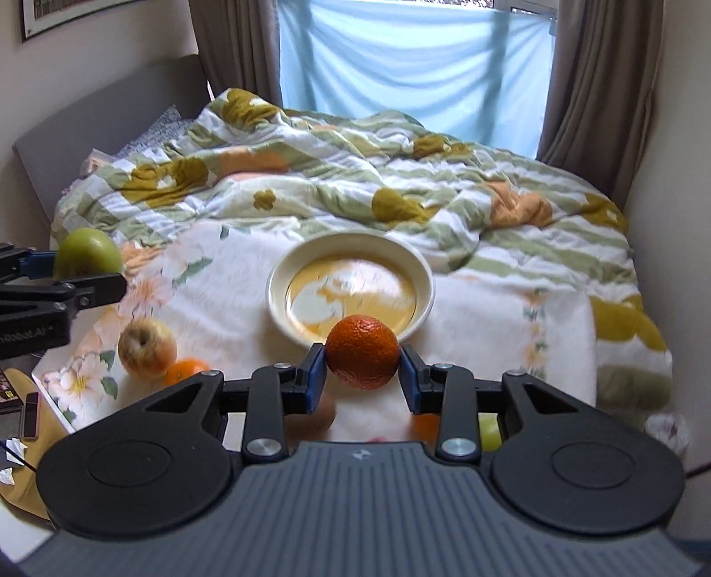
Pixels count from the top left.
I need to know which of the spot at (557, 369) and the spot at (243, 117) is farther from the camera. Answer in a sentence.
Of the two, the spot at (557, 369) and the spot at (243, 117), the farther is the spot at (243, 117).
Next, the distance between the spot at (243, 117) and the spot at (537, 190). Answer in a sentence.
The distance of the spot at (243, 117) from the spot at (537, 190) is about 105.1 centimetres.
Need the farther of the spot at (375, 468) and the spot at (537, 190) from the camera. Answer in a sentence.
Of the spot at (375, 468) and the spot at (537, 190), the more distant from the viewpoint is the spot at (537, 190).
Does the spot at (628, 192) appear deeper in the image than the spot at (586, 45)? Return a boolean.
True
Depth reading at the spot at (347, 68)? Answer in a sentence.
In this image, the depth of the spot at (347, 68) is roughly 138.2 centimetres.
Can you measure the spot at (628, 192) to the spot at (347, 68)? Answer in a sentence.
The segment joining the spot at (628, 192) and the spot at (347, 68) has a length of 138.5 centimetres.
